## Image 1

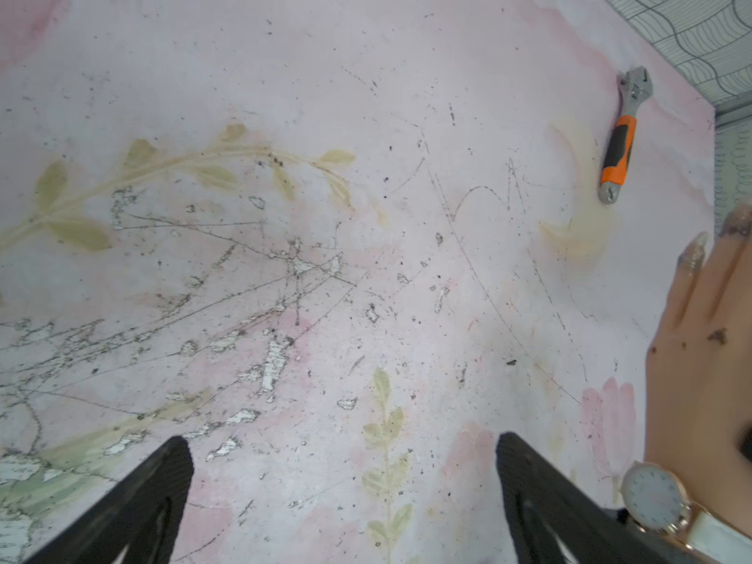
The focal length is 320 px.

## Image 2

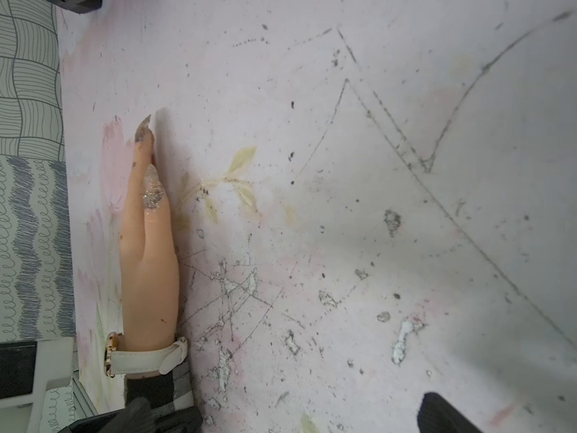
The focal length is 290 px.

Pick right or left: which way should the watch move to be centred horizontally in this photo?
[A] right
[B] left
A
